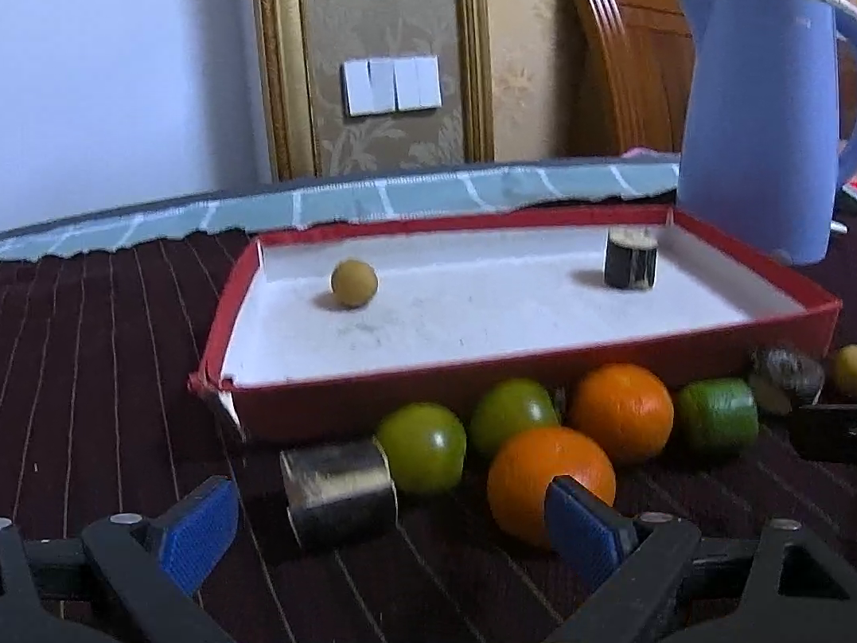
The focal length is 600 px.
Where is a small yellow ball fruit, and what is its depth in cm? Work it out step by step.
Location: (354, 283)
Opposite edges: (354, 259), (354, 309)
Apparent size = 309 - 259 = 50 px
True size ≈ 3.0 cm
Depth = focal length · true size / apparent size = 600 · 3.0 / 50 = 36.0 cm
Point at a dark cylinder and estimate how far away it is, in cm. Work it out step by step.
Location: (338, 490)
Opposite edges: (287, 503), (394, 483)
Apparent size = √((394 - 287)² + (503 - 483)²) = 109 px
True size ≈ 3.5 cm
Depth = focal length · true size / apparent size = 600 · 3.5 / 109 = 19.3 cm
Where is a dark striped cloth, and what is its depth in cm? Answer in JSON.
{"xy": [0, 411], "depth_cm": 27.9}
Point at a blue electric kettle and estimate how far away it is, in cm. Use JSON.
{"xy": [772, 116], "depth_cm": 36.9}
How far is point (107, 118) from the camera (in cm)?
84.3
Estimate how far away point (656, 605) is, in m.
0.07
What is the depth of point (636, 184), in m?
0.62
